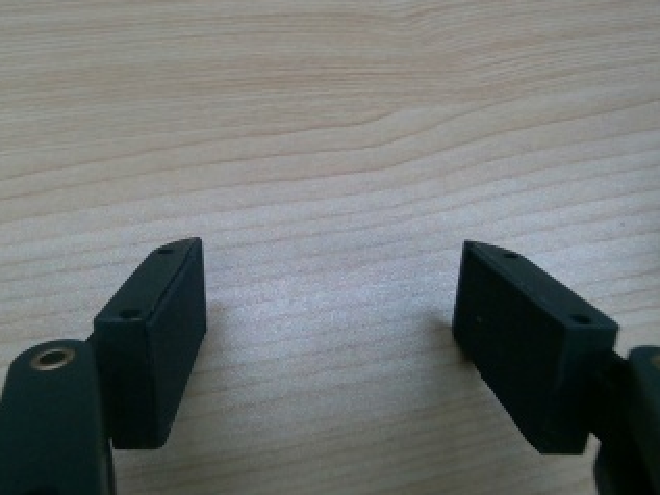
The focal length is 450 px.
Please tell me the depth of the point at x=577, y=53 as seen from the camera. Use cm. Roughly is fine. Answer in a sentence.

The range from the camera to the point at x=577, y=53 is 17 centimetres.

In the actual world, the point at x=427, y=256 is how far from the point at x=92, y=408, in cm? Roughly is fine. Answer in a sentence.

In the real scene, the point at x=427, y=256 and the point at x=92, y=408 are separated by 9 centimetres, point to point.

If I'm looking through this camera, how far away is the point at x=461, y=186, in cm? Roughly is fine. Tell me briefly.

The depth of the point at x=461, y=186 is 14 centimetres.

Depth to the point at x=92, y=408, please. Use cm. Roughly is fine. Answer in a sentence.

As far as I can tell, the point at x=92, y=408 is 5 centimetres from the camera.

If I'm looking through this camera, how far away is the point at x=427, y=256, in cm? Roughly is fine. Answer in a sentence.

From where the picture was taken, the point at x=427, y=256 is about 12 centimetres away.

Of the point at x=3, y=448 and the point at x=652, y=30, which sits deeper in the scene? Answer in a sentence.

Of the point at x=3, y=448 and the point at x=652, y=30, the camera is farther from the point at x=652, y=30.

